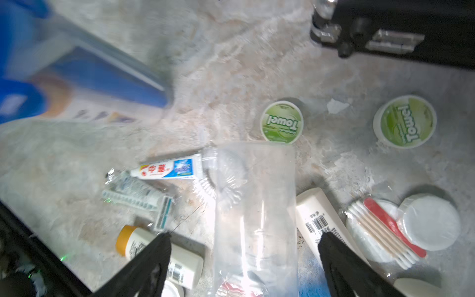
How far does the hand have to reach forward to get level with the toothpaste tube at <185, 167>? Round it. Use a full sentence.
Along the gripper's pointing direction, the toothpaste tube at <185, 167> lies ahead of the fingertips by 11 cm.
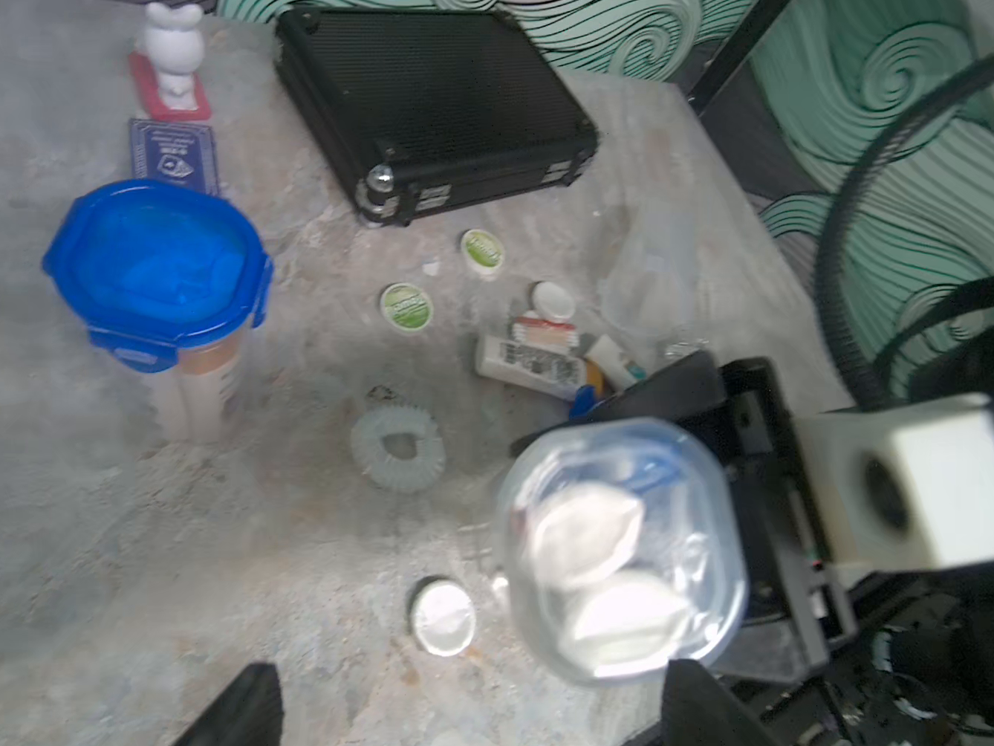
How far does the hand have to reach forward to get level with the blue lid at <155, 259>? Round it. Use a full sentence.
Along the gripper's pointing direction, the blue lid at <155, 259> lies ahead of the fingertips by 16 cm.
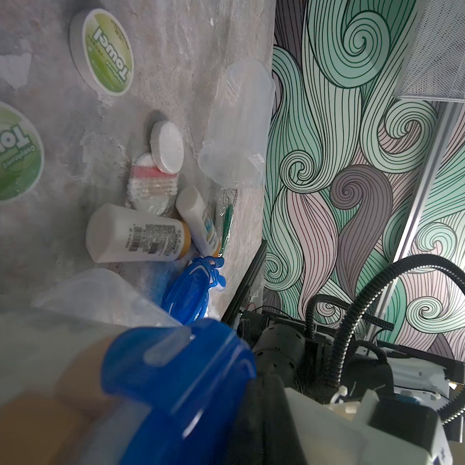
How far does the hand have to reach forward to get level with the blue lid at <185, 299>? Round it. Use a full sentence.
Along the gripper's pointing direction, the blue lid at <185, 299> lies ahead of the fingertips by 18 cm.
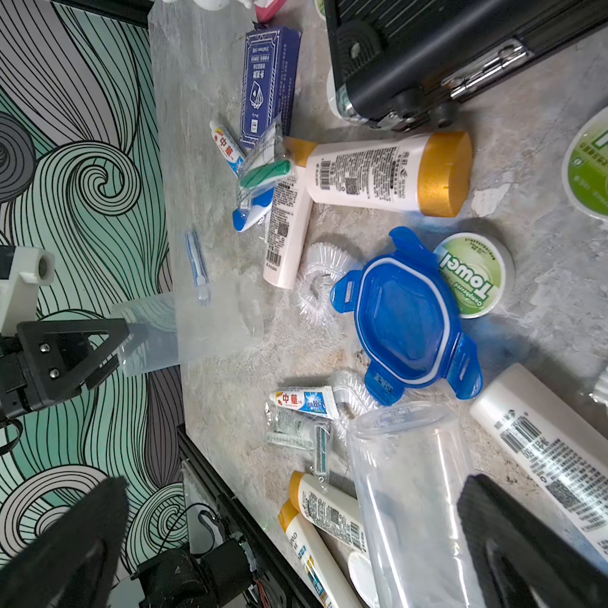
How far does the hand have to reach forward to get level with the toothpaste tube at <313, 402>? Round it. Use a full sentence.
Along the gripper's pointing direction, the toothpaste tube at <313, 402> lies ahead of the fingertips by 18 cm.
